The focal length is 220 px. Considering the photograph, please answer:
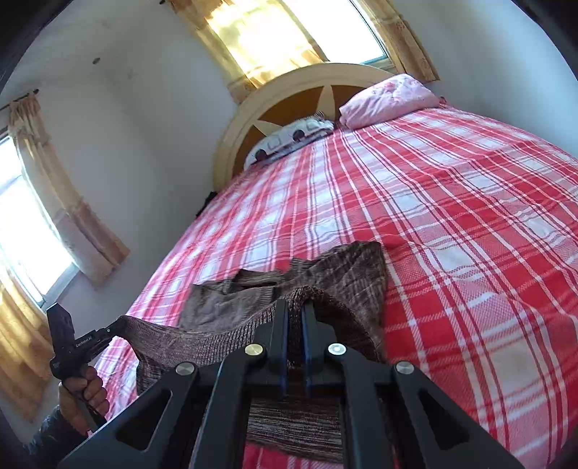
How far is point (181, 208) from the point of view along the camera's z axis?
2124mm

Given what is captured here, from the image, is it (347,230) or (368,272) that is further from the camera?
(347,230)

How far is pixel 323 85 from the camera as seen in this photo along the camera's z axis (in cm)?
126.6

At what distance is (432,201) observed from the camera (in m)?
0.325

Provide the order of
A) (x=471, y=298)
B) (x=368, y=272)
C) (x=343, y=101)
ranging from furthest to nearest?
(x=343, y=101)
(x=368, y=272)
(x=471, y=298)

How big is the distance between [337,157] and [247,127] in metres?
1.145

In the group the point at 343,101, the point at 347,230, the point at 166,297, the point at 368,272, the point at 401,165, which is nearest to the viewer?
the point at 368,272

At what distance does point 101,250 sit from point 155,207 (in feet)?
2.437

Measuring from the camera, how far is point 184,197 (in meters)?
2.109

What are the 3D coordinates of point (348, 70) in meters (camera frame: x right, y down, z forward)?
(0.398, -1.252, 1.158)

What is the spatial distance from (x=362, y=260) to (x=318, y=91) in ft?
5.041

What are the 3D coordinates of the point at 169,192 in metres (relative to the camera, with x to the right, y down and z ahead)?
(-1.287, -0.575, 2.030)

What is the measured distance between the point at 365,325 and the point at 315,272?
12.5 centimetres

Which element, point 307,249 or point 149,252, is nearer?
point 307,249

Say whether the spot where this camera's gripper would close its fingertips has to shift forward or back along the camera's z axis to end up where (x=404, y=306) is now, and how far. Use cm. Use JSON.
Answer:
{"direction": "forward", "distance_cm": 8.8}

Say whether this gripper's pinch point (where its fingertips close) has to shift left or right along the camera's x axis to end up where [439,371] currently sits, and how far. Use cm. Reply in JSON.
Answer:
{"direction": "right", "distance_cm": 12.9}

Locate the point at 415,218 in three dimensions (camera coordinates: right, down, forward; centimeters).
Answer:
(20.0, -4.6, 31.7)

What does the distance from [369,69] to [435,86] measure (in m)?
0.567

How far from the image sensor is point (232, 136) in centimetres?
161.5

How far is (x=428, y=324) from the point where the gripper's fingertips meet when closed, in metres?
0.154

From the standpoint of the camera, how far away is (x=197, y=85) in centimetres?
142.3

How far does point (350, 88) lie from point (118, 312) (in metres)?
2.357

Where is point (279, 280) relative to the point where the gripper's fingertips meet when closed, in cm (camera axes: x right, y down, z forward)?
(-2.1, 1.9, 22.8)

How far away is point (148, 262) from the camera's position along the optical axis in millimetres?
1606

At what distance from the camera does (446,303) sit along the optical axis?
7.36 inches

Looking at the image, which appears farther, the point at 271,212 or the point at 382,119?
the point at 382,119

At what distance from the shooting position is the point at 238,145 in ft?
5.437
